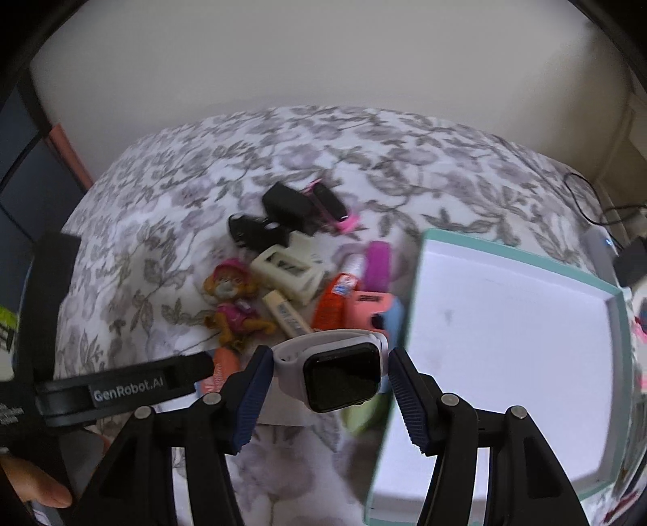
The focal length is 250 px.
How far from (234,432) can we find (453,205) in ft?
0.885

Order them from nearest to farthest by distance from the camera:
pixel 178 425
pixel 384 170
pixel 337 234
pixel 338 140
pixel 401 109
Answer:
pixel 178 425 < pixel 337 234 < pixel 384 170 < pixel 338 140 < pixel 401 109

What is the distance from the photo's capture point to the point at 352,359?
0.105m

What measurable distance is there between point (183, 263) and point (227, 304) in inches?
4.31

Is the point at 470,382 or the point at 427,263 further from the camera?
the point at 427,263

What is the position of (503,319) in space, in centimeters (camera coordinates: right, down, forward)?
(15.4, 3.1, 17.7)

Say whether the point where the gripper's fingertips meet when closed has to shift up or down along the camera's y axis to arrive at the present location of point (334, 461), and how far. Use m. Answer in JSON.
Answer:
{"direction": "down", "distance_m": 0.092}

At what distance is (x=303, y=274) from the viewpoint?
0.194 m

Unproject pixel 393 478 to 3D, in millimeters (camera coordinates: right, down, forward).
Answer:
(47, 140, 135)

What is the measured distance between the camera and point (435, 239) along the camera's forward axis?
0.659 feet

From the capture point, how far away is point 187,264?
24.6 centimetres

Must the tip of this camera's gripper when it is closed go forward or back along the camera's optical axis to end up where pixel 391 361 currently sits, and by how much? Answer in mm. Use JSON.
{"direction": "back", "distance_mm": 20}

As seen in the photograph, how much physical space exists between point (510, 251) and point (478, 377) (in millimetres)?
116

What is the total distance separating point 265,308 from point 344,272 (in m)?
0.075

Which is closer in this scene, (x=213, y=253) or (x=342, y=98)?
(x=213, y=253)

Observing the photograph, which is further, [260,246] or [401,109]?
[401,109]

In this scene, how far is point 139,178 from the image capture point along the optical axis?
0.382 metres

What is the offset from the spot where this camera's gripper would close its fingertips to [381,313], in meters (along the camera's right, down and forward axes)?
(0.035, -0.017, 0.038)

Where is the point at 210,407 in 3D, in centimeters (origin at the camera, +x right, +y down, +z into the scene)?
(-3.9, 4.0, 6.9)

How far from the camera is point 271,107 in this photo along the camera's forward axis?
42.5 centimetres

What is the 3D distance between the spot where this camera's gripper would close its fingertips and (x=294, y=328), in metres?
0.057

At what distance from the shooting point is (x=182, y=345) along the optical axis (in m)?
0.202

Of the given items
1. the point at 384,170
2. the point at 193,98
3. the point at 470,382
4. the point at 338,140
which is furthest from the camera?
the point at 193,98

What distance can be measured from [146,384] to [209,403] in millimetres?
71

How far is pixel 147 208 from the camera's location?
300mm

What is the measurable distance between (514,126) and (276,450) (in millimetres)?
609

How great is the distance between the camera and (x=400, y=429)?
0.499 feet
